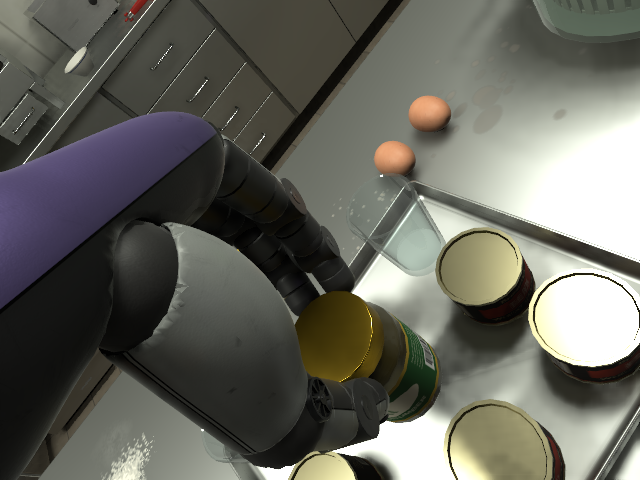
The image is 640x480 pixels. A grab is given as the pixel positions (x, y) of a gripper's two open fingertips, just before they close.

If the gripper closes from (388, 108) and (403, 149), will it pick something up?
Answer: No

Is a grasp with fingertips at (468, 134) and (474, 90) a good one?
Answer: No

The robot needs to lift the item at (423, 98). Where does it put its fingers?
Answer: [[435, 145], [442, 97]]

